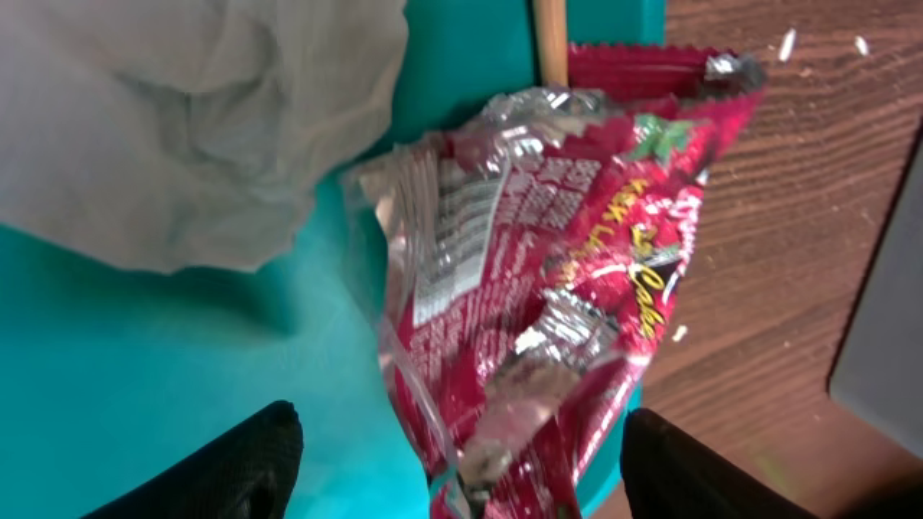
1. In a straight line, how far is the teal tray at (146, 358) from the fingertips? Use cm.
7.0
